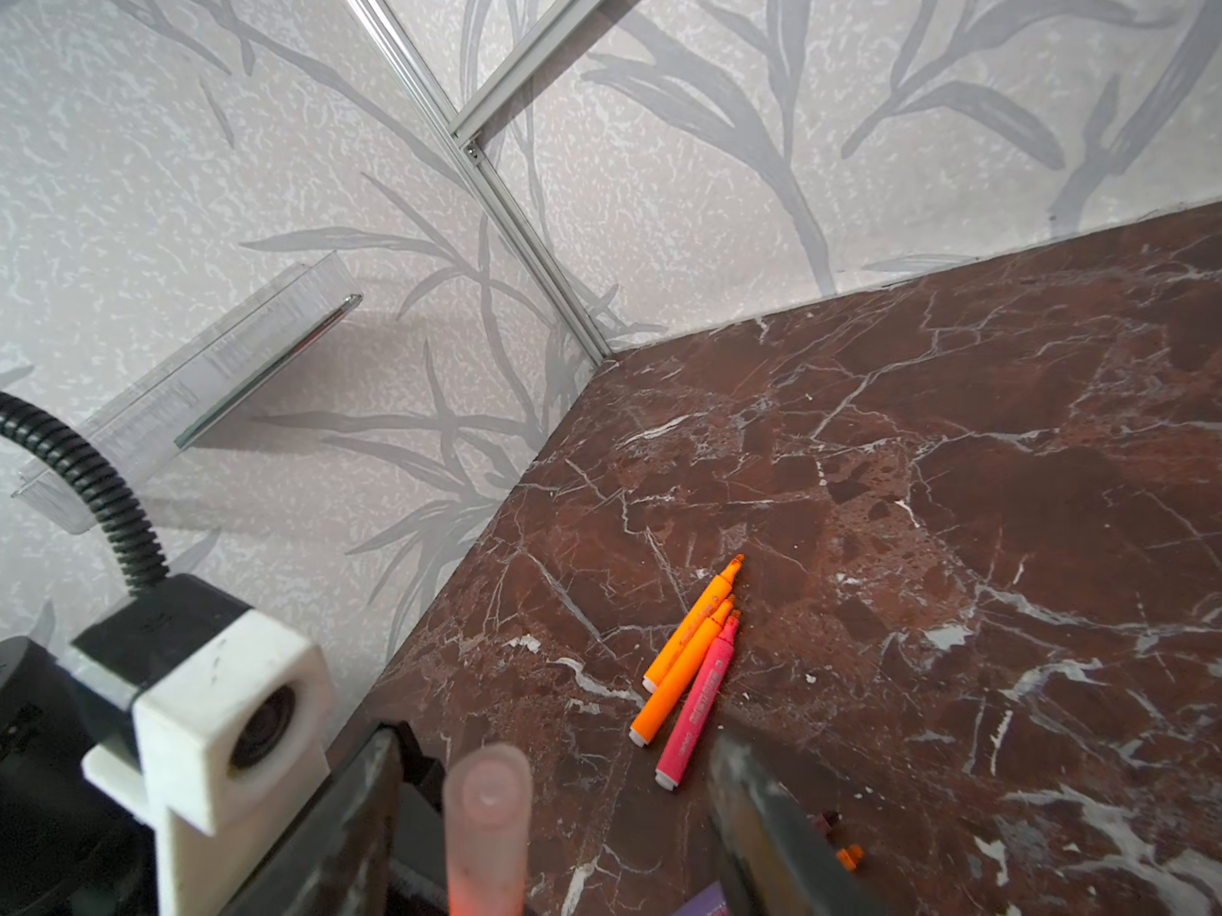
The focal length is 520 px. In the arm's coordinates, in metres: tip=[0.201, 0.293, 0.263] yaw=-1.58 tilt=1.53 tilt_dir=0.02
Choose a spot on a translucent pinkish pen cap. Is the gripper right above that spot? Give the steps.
Translucent pinkish pen cap: at (486, 786)
Spot straight below the gripper: (540, 756)
Offset right in the image ≈ -0.008 m
Offset up in the image ≈ -0.004 m
Image right, in the arm's axes = (cos(yaw), sin(yaw)) = (cos(-1.58), sin(-1.58)) = (-0.009, -1.000)
Image up, in the arm's axes = (-sin(yaw), cos(yaw)) = (1.000, -0.009)
Move = offset right * image right + offset up * image up = -0.008 * (-0.009, -1.000) + (-0.004) * (1.000, -0.009) = (-0.004, 0.008) m
Goal = tip + move = (0.201, 0.293) + (-0.004, 0.008) = (0.197, 0.301) m
Length of the move = sqrt((-0.004)^2 + 0.008^2) = 0.009 m
Lined up (within 0.02 m)? 0.009 < 0.02, so yes
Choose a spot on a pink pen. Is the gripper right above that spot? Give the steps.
Pink pen: at (716, 662)
Spot straight below the gripper: (540, 756)
Offset right in the image ≈ -0.025 m (measured parallel to the ground, though from here the point appears right of the landing spot)
Offset up in the image ≈ 0.191 m
Image right, in the arm's axes = (cos(yaw), sin(yaw)) = (cos(-1.58), sin(-1.58)) = (-0.009, -1.000)
Image up, in the arm's axes = (-sin(yaw), cos(yaw)) = (1.000, -0.009)
Move = offset right * image right + offset up * image up = -0.025 * (-0.009, -1.000) + 0.191 * (1.000, -0.009) = (0.191, 0.023) m
Goal = tip + move = (0.201, 0.293) + (0.191, 0.023) = (0.392, 0.316) m
Length of the move = sqrt(0.191^2 + 0.023^2) = 0.192 m
Lined up (within 0.02 m)? 0.192 >= 0.02, so no
